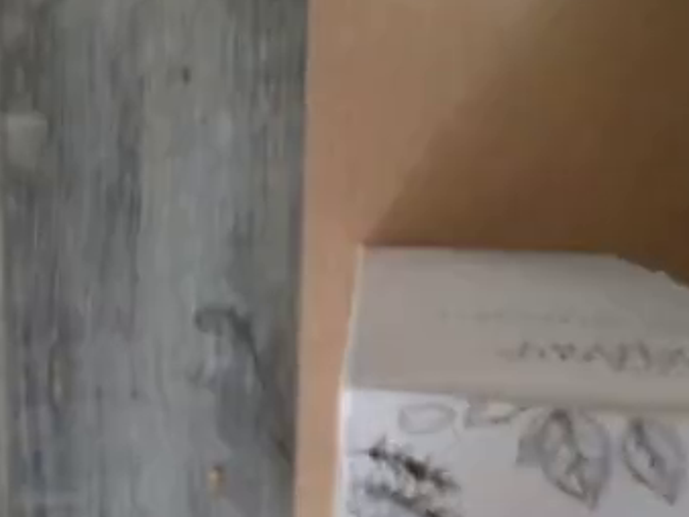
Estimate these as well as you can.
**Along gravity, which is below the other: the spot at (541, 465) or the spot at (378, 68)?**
the spot at (378, 68)

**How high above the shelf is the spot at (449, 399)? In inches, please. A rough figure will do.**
7 in

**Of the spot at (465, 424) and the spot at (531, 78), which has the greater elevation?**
the spot at (465, 424)

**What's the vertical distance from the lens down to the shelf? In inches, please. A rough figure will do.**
12 in

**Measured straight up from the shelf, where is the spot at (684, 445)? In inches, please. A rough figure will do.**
7 in

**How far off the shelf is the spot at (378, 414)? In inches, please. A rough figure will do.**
7 in

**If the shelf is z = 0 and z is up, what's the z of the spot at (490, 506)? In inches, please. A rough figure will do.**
7 in

